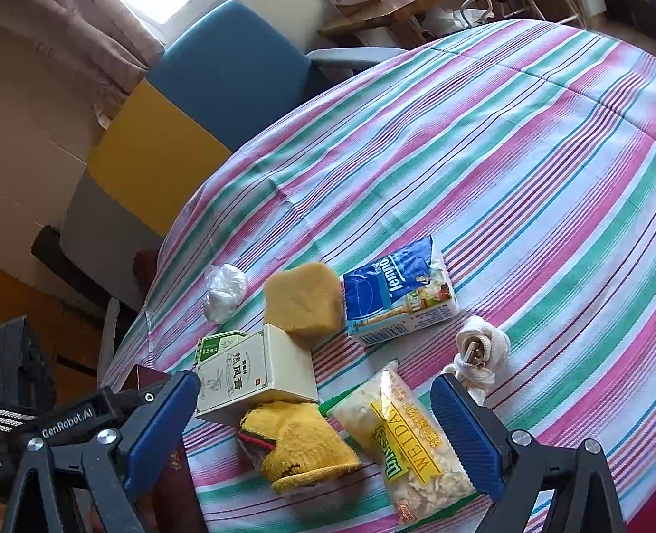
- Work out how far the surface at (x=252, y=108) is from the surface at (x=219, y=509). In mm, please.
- 912 mm
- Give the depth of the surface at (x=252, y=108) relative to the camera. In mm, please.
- 759 mm
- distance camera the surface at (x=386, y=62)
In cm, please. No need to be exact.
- 38 cm
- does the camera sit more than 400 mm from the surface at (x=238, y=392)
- no
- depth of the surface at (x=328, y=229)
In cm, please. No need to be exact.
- 29 cm
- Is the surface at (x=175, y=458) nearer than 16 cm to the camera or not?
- no
